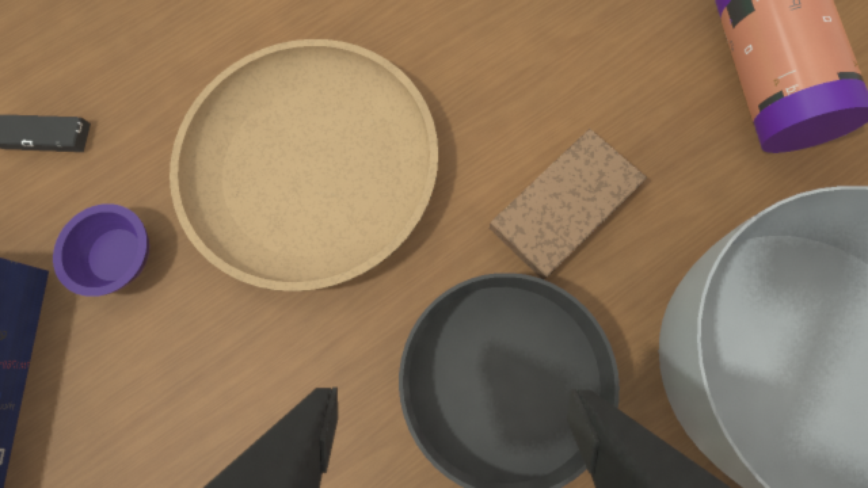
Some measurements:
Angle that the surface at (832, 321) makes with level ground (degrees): 0 deg
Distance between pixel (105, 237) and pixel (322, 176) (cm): 12.6 cm
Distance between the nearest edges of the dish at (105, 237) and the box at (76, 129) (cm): 4.7 cm
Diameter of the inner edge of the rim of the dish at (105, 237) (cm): 4.2 cm
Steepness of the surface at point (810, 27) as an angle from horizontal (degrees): 9 deg
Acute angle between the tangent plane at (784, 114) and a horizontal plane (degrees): 60 deg
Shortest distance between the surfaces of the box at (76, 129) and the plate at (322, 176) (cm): 6.7 cm
